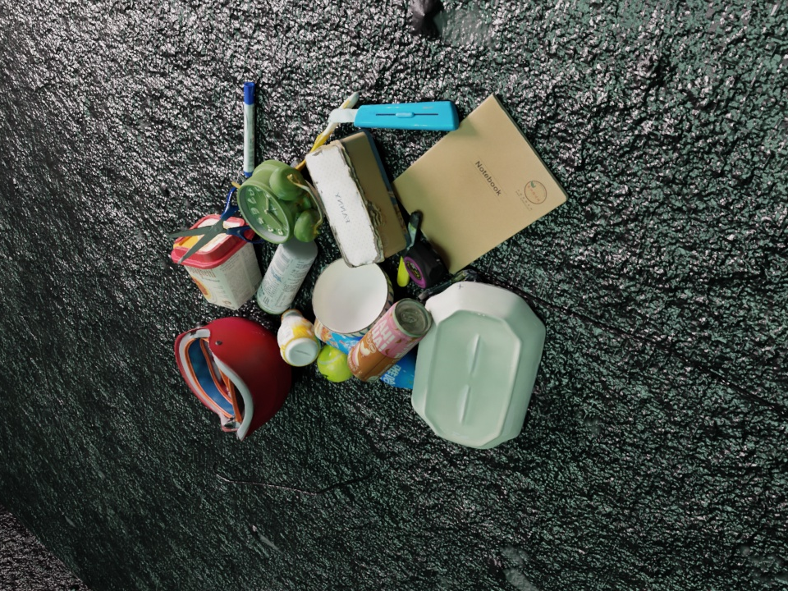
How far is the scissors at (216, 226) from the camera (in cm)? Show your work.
Edge pixels: (176, 261), (249, 226)
Actual size parallel to the image plane ~ 12.3 cm
Size in pixels = sqrt((249 - 176)**2 + (261 - 226)**2) = 81 px
Focal length ~ 750 px
Distance from the camera = focal length * actual size / size in pixels = 750 * 12.3 / 81 = 113.9 cm
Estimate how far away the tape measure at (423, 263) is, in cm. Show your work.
Edge pixels: (415, 240), (441, 282)
Actual size parallel to the image plane ~ 6.4 cm
Size in pixels = sqrt((441 - 415)**2 + (282 - 240)**2) = 49 px
Distance from the camera = focal length * actual size / size in pixels = 750 * 6.4 / 49 = 98.0 cm
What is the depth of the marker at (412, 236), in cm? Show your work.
Edge pixels: (415, 211), (401, 287)
Actual size parallel to the image plane ~ 10.4 cm
Size in pixels = sqrt((415 - 401)**2 + (287 - 211)**2) = 77 px
Distance from the camera = focal length * actual size / size in pixels = 750 * 10.4 / 77 = 101.3 cm
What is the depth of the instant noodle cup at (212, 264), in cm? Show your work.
Edge pixels: (193, 224), (253, 295)
Actual size parallel to the image plane ~ 15.2 cm
Size in pixels = sqrt((253 - 193)**2 + (295 - 224)**2) = 93 px
Distance from the camera = focal length * actual size / size in pixels = 750 * 15.2 / 93 = 122.6 cm
